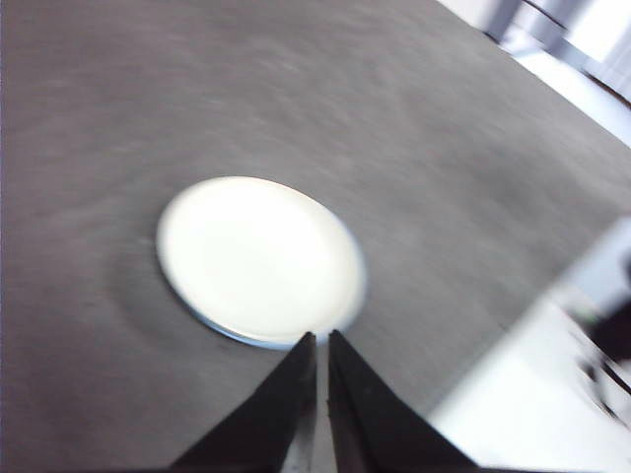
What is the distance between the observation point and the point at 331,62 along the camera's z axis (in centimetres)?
77.7

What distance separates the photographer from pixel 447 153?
0.71 meters

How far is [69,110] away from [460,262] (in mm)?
512

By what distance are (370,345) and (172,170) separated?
0.991ft

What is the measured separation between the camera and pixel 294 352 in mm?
106

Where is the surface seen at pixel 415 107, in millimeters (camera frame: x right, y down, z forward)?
(158, -221, 765)

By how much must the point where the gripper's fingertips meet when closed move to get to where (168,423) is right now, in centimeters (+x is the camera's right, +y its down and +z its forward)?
(-12.5, 12.0, 23.8)

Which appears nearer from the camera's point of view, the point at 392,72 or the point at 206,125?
the point at 206,125

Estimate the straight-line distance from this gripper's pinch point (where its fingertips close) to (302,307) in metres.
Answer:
0.34

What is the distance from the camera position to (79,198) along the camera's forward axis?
0.47m

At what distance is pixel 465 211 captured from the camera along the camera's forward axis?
633 millimetres

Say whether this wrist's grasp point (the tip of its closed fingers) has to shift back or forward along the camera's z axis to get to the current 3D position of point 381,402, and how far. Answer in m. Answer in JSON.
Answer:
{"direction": "back", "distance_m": 0.039}

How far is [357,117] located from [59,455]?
1.852 ft

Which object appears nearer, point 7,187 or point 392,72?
point 7,187

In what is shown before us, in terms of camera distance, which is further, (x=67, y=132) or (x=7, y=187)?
(x=67, y=132)

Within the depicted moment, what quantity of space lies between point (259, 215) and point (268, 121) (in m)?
0.18

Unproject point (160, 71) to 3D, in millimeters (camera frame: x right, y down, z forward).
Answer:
(-228, -233, 631)

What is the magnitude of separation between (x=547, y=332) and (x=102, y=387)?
475 mm

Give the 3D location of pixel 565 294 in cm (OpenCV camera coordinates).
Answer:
(31.4, 7.4, 58.3)

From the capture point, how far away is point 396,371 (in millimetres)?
449

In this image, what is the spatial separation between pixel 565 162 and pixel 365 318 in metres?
0.54

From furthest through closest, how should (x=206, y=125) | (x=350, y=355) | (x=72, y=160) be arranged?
1. (x=206, y=125)
2. (x=72, y=160)
3. (x=350, y=355)

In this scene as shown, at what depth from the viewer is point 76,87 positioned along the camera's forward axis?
1.858ft

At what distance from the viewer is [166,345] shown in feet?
1.31

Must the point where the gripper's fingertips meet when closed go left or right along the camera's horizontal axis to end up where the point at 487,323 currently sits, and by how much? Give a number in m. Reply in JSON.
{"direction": "right", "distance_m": 0.189}

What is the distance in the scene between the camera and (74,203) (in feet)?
1.52

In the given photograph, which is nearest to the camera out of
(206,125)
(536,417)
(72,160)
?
(536,417)
